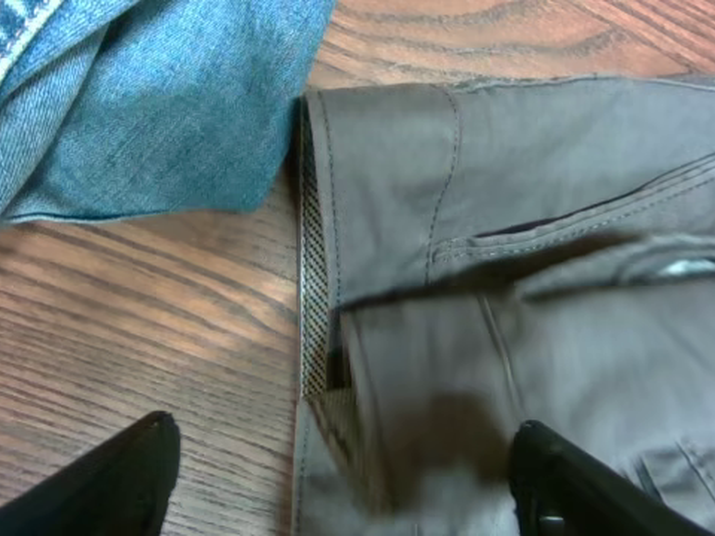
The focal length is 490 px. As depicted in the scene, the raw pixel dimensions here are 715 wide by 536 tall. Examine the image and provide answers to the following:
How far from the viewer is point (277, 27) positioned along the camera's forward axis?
0.14 m

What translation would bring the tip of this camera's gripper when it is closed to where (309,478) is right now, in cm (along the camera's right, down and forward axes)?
(-1.4, 3.9, 7.1)

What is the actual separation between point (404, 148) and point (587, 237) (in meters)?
0.08

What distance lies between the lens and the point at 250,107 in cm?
13.8

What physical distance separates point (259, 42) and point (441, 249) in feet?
0.28

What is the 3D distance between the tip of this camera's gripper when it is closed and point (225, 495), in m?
0.09

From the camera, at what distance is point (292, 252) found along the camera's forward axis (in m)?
0.16

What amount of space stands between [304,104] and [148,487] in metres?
0.11

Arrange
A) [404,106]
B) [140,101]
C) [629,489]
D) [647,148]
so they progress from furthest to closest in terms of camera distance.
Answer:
[647,148] > [404,106] > [140,101] > [629,489]

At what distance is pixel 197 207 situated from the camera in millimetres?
140

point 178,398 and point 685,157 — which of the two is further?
point 685,157

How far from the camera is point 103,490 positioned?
0.218ft

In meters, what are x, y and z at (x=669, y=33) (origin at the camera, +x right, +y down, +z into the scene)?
(0.112, -0.084, 0.174)

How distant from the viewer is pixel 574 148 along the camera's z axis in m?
0.17

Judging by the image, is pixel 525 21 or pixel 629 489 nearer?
pixel 629 489

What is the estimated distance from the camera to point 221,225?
154mm

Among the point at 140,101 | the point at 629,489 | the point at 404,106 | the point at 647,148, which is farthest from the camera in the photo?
the point at 647,148

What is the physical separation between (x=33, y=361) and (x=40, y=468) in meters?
0.04

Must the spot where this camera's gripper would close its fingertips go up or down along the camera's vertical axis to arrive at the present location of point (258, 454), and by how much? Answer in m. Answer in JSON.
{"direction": "down", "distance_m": 0.029}

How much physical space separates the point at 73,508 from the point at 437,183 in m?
0.13

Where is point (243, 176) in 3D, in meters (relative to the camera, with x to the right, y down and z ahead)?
(-0.032, -0.026, 0.137)

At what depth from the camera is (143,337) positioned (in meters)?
0.15

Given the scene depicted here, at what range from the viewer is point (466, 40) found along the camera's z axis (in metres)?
0.16

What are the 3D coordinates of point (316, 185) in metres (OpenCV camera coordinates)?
(-0.013, -0.026, 0.150)

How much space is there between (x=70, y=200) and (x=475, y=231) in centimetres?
12.5

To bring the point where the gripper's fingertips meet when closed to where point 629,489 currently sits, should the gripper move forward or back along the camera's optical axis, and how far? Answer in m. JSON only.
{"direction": "back", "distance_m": 0.029}

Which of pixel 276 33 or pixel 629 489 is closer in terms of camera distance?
pixel 629 489
